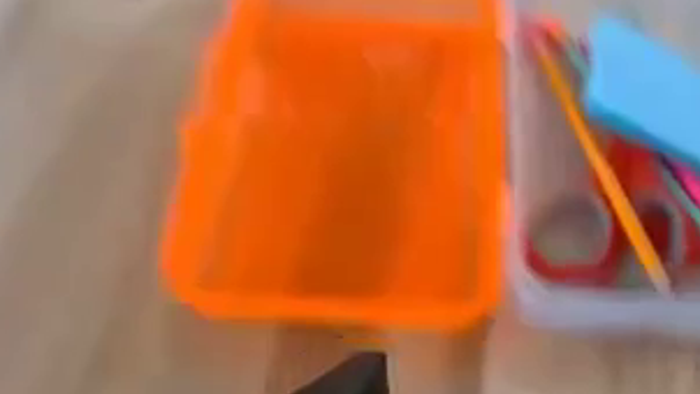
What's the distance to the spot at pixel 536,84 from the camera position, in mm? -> 406 mm
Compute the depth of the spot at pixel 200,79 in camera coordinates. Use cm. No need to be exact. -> 42 cm
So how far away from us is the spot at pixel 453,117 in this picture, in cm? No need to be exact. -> 40 cm
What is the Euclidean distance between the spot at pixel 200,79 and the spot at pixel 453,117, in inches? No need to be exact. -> 5 in
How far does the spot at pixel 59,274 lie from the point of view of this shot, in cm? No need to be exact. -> 35 cm
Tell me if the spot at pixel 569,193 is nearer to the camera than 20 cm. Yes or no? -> no
